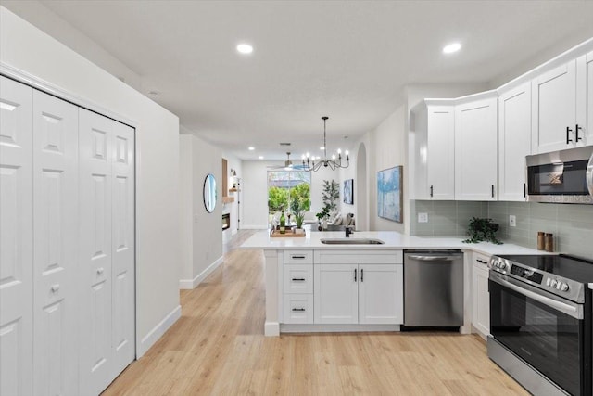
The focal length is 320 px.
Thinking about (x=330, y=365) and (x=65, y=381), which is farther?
(x=330, y=365)

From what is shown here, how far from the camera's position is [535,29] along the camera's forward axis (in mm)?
2631

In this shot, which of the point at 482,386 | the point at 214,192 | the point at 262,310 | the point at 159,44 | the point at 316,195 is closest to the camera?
the point at 482,386

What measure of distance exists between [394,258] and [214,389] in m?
2.00

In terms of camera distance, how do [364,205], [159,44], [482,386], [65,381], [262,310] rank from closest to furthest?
[65,381]
[482,386]
[159,44]
[262,310]
[364,205]

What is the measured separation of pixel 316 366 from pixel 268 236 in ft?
5.78

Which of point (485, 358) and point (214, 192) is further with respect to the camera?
point (214, 192)

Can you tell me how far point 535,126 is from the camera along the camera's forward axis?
2715 millimetres

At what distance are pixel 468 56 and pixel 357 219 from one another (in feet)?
17.0

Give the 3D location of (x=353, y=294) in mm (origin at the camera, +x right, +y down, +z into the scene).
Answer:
(580, 980, 3268)

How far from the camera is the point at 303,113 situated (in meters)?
5.32

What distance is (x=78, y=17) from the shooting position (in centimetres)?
246

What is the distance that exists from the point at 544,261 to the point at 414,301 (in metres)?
1.18

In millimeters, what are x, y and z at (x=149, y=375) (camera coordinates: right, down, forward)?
(-1163, 1401, 2543)

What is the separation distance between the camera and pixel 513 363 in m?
2.45

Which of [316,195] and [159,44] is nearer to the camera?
[159,44]

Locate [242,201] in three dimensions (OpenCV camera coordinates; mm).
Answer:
(-2140, 146, 12680)

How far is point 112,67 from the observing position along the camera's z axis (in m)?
3.16

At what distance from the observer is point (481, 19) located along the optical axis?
98.2 inches

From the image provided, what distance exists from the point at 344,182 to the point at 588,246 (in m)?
8.08

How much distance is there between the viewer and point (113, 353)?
96.9 inches

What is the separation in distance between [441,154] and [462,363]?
204cm

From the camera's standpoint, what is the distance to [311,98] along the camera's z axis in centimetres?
451
